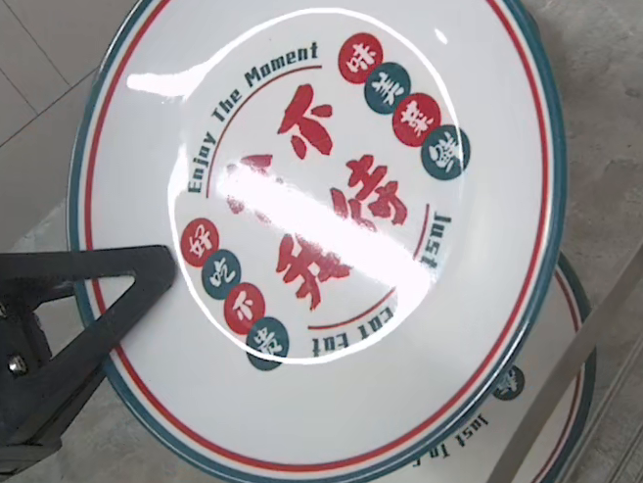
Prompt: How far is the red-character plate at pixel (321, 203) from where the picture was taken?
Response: 0.251 meters

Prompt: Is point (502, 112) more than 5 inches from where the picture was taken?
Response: yes

